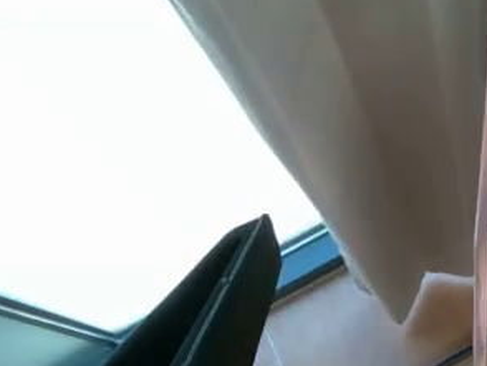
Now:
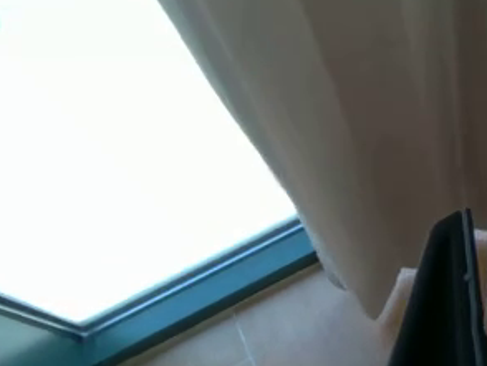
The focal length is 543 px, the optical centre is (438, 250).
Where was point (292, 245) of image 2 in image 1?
[318, 249]
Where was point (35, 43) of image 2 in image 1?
[73, 70]
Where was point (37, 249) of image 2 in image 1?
[73, 262]
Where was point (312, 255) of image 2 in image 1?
[337, 259]
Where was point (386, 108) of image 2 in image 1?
[417, 126]
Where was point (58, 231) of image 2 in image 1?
[93, 244]
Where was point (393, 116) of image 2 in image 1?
[423, 133]
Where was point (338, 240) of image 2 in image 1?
[367, 252]
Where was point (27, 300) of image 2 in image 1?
[63, 311]
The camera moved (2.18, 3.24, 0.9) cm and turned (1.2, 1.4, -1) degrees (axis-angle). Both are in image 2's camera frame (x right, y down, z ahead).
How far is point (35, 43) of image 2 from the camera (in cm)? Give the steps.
Match in image 1: (73, 70)
Lens distortion: small
With the camera's turn undone = (73, 70) rotated by (-1.2, -1.4, 1) degrees = (59, 73)
Shift in y = 73 - 43 = 30 px
Pixels from centre = 73 - 250 = -177 px
Depth = (focal length * move down - pixels from centre * move ahead) / shift = (543 * 3.24 - (-177) * 0.9) / 30 = (1759.32 - (-159.3)) / 30 = 1918.62 / 30 = 64.0 cm
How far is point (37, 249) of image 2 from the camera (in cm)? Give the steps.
Match in image 1: (73, 262)
Lens distortion: small
With the camera's turn undone = (73, 262) rotated by (-1.2, -1.4, 1) degrees = (53, 267)
Shift in y = 267 - 249 = 18 px
Pixels from centre = 267 - 250 = 17 px
Depth = (focal length * move down - pixels from centre * move ahead) / shift = (543 * 3.24 - 17 * 0.9) / 18 = (1759.32 - 15.3) / 18 = 1744.02 / 18 = 96.9 cm
